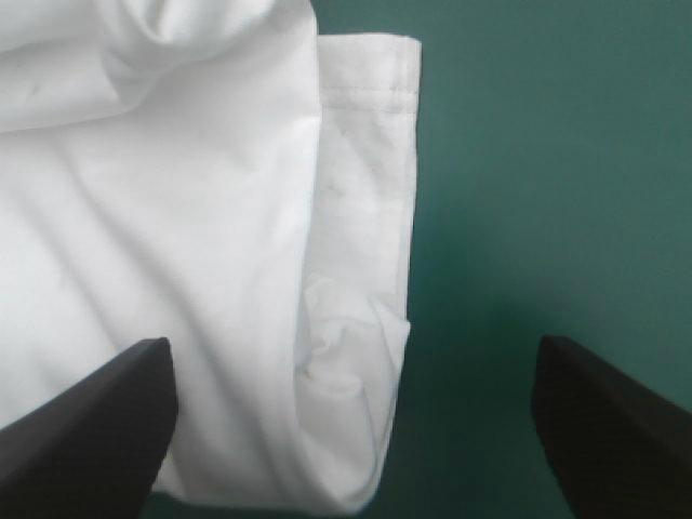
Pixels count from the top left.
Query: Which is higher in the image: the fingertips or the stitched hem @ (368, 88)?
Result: the stitched hem @ (368, 88)
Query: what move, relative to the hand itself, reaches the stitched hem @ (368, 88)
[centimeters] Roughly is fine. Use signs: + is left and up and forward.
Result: (-1, 6, 7)
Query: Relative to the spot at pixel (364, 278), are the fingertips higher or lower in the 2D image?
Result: lower
